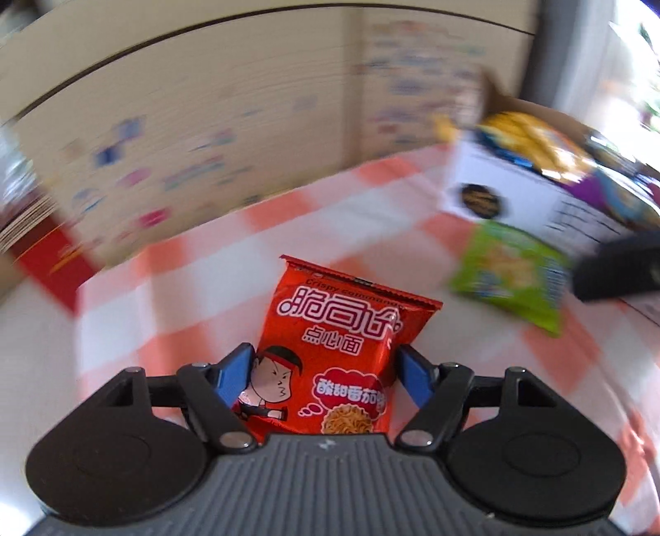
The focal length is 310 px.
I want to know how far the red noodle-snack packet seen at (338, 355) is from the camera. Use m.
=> Close to 0.125 m.
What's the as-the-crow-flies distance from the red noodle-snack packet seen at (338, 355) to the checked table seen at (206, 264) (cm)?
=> About 13.3 cm apart.
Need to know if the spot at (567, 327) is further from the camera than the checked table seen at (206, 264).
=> no
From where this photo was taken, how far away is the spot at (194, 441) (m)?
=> The camera is 0.057 m from the spot at (194, 441).
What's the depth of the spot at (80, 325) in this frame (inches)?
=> Maybe 7.2 in.
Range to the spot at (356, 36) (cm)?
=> Depth: 18.3 cm.
